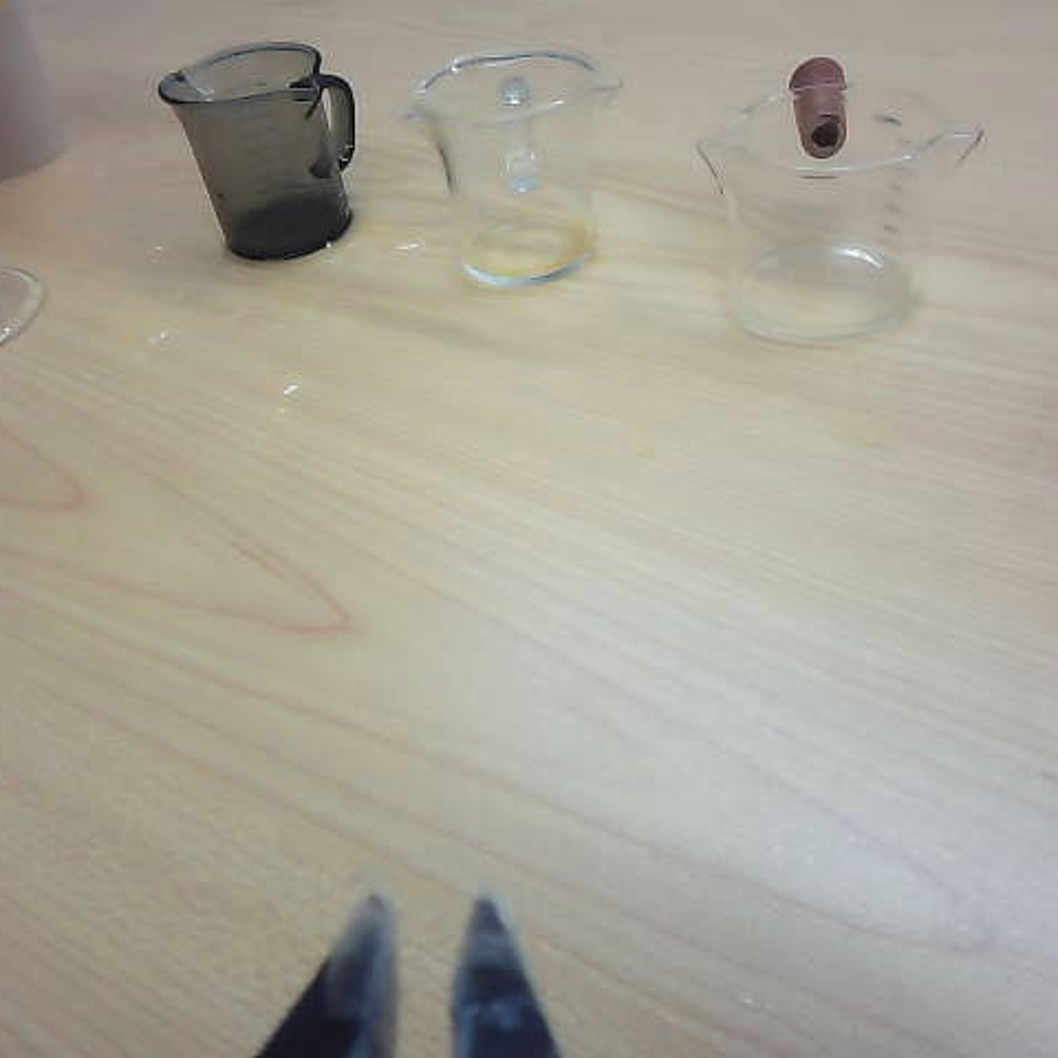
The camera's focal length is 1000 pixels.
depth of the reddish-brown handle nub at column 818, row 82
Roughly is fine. 34 cm
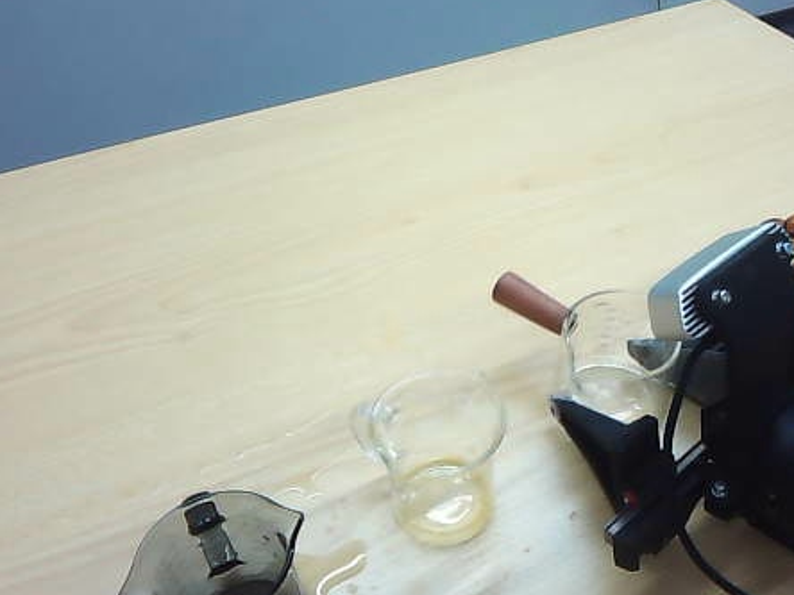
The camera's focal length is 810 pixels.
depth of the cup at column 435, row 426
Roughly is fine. 43 cm
